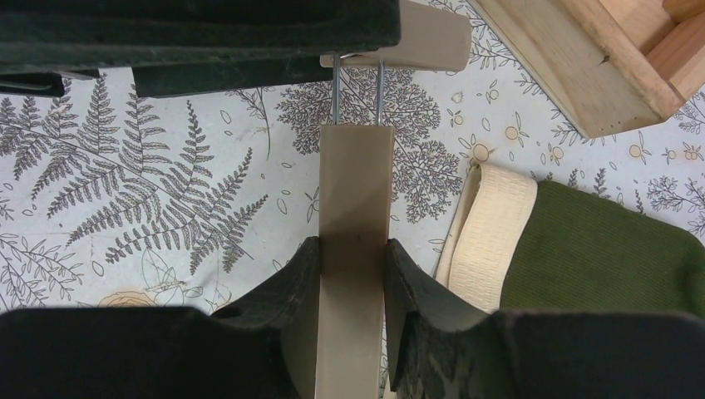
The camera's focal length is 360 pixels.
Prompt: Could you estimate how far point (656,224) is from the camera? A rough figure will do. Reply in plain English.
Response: It's about 225 mm away.

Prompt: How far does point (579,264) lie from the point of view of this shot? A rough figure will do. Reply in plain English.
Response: Looks like 221 mm.

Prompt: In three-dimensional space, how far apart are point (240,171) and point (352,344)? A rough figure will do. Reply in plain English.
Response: Estimated: 116 mm.

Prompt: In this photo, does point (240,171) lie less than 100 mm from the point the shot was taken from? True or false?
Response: false

